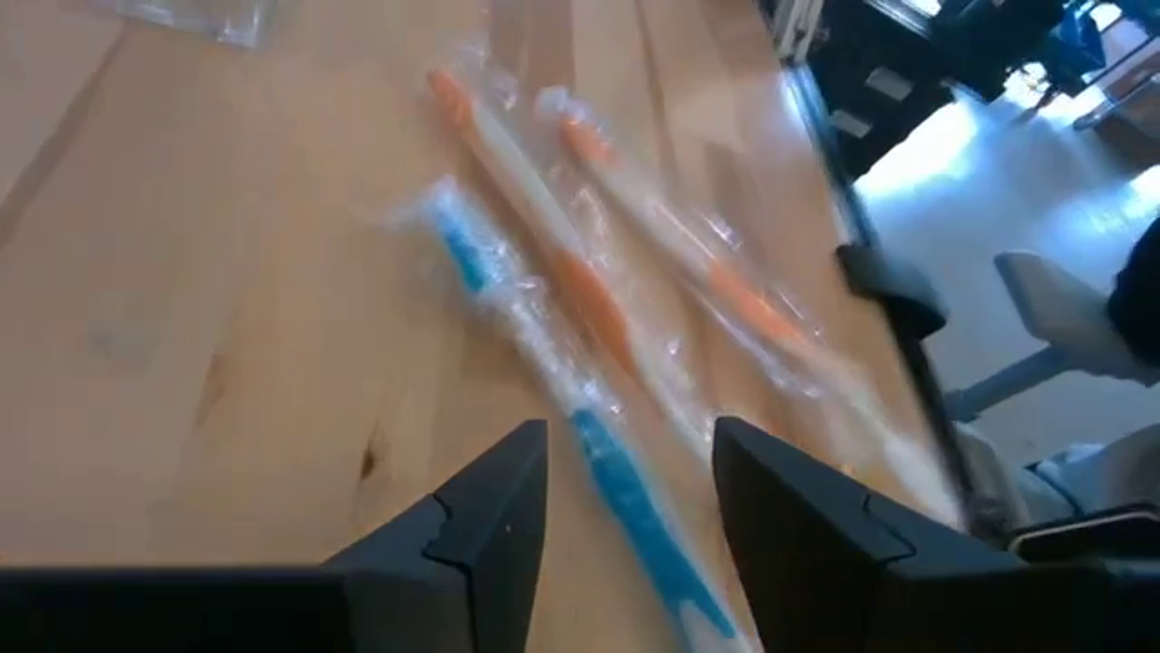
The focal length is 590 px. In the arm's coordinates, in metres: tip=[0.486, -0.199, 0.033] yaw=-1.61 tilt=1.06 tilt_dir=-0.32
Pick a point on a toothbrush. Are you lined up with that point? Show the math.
Toothbrush: at (493, 272)
Spot straight below the gripper: (554, 503)
Error right in the picture ≈ -0.022 m
Error up in the picture ≈ 0.060 m
Picture right, in the arm's axes = (cos(yaw), sin(yaw)) = (cos(-1.61), sin(-1.61)) = (-0.039, -0.999)
Picture up, in the arm's axes = (-sin(yaw), cos(yaw)) = (0.999, -0.039)
Move = error right × picture right + error up × picture up = -0.022 × (-0.039, -0.999) + 0.060 × (0.999, -0.039) = (0.061, 0.020) m
Target = tip + move = (0.486, -0.199) + (0.061, 0.020) = (0.547, -0.179) m
Length of the move = √(0.061² + 0.020²) = 0.064 m
Lined up (within 0.02 m)? 0.064 ≥ 0.02, so no
